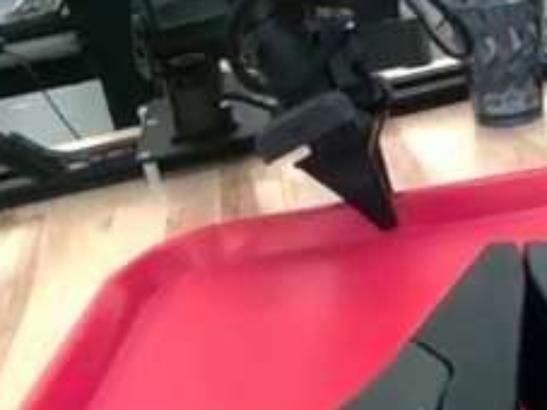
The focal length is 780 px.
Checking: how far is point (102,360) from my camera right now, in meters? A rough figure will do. Close to 0.47 m.
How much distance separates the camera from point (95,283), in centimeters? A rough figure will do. It's about 58 cm away.
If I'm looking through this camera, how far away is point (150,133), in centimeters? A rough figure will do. I'd estimate 80 cm.
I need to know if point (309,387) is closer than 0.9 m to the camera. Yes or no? yes
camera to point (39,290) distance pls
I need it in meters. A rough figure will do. About 0.59 m from the camera.
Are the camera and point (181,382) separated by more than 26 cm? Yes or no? yes
